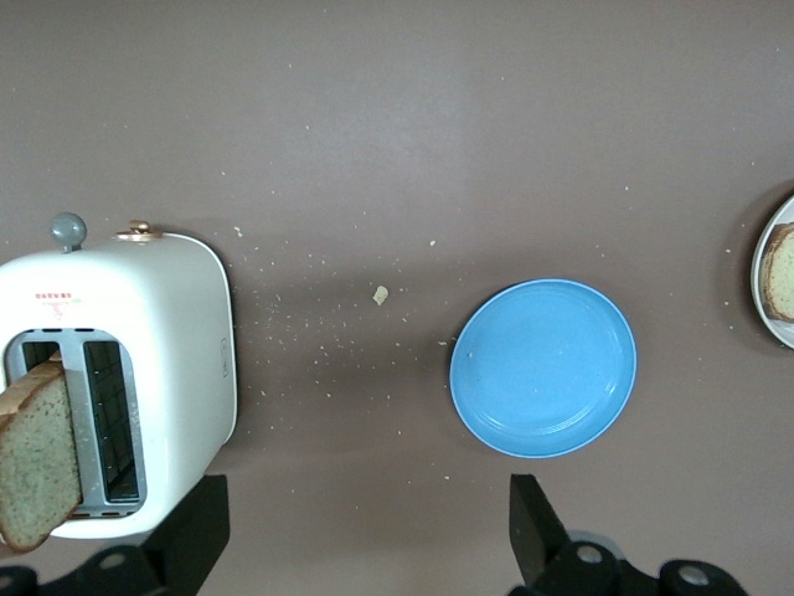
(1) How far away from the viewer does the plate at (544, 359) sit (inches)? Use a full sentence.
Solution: The range from the camera to the plate at (544, 359) is 20.3 inches.
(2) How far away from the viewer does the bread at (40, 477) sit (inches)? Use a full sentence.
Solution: The range from the camera to the bread at (40, 477) is 12.6 inches.
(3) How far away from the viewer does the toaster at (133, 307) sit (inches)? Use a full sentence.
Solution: The range from the camera to the toaster at (133, 307) is 13.1 inches.
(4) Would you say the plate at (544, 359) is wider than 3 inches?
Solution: Yes.
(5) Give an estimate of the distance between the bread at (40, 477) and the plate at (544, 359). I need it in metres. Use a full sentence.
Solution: distance from the bread at (40, 477) to the plate at (544, 359) is roughly 0.446 metres
